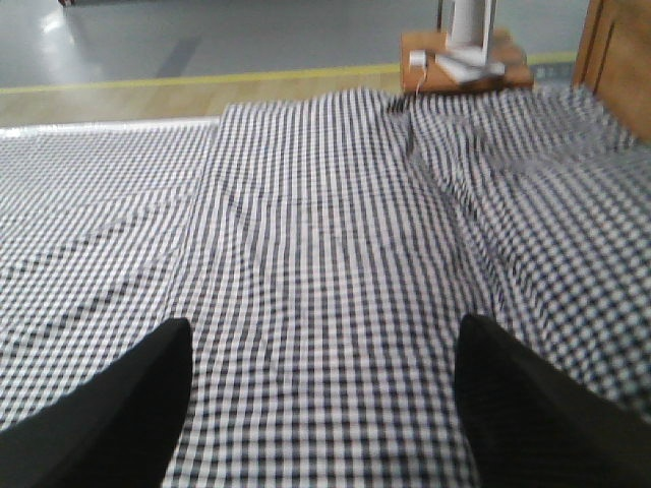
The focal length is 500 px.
the spot at pixel (241, 117) distance from lens	1.37 m
camera depth of the spot at pixel (506, 87)	1.57 m
sensor-to-spot at pixel (10, 215) distance	1.23 m
z offset the spot at pixel (293, 58) from the spot at pixel (61, 442)	3.24 m
